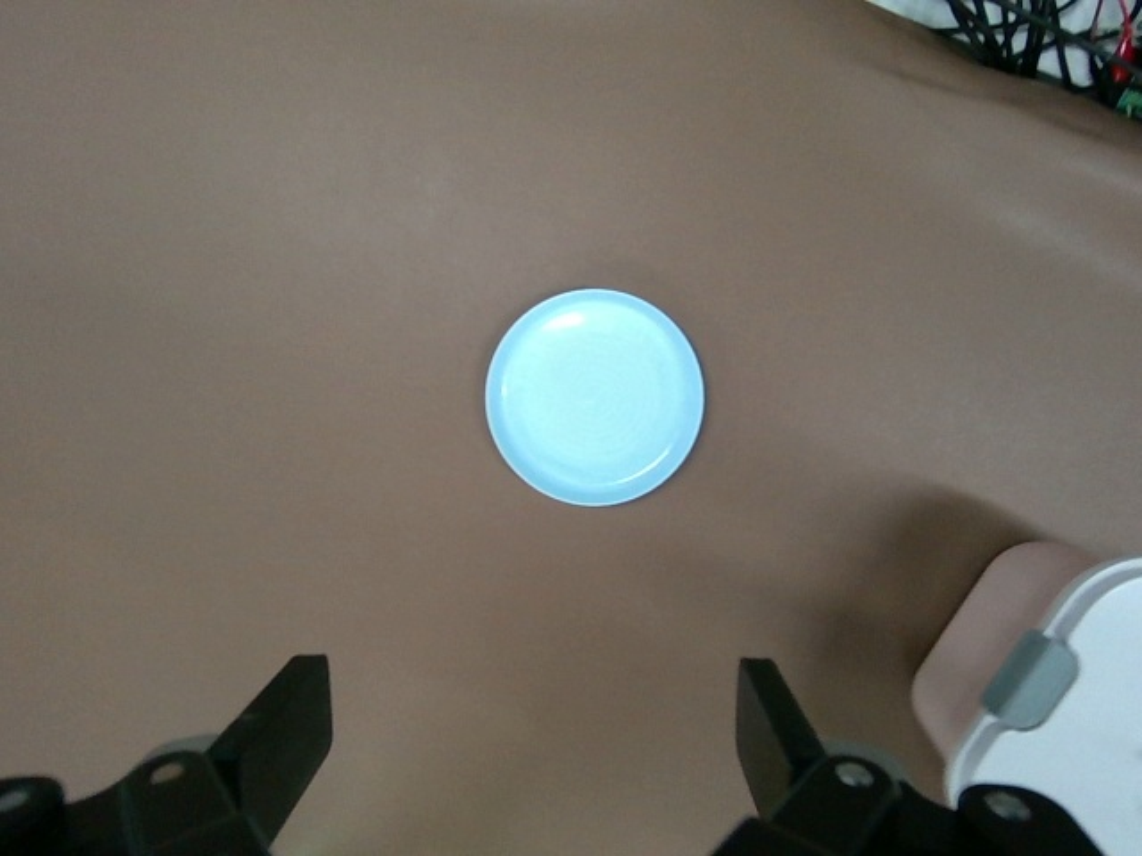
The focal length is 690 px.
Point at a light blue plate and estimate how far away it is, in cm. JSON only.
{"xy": [596, 396], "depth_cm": 60.4}
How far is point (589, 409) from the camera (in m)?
0.60
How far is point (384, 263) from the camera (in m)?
0.61
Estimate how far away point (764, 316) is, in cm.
59.2
